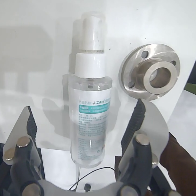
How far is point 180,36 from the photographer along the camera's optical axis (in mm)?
130

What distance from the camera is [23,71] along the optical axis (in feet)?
0.423

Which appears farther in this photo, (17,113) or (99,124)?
(17,113)

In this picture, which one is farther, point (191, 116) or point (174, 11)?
point (191, 116)

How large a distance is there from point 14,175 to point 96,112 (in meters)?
0.071

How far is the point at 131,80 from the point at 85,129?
0.067 meters

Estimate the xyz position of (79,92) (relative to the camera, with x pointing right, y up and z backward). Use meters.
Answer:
(-0.016, 0.005, -0.104)

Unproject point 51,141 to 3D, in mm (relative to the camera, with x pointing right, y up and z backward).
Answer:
(-63, -58, -164)

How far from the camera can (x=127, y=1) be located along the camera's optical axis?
0.116m

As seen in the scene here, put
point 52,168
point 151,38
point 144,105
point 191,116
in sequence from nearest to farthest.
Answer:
point 144,105
point 151,38
point 52,168
point 191,116

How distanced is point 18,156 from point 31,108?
0.085 meters

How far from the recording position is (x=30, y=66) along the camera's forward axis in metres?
0.128

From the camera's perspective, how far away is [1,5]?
0.350 ft

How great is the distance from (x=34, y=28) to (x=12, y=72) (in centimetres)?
5.1

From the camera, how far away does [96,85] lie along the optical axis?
105 millimetres

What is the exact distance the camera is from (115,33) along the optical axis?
12.5cm

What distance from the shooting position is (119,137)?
0.169 metres

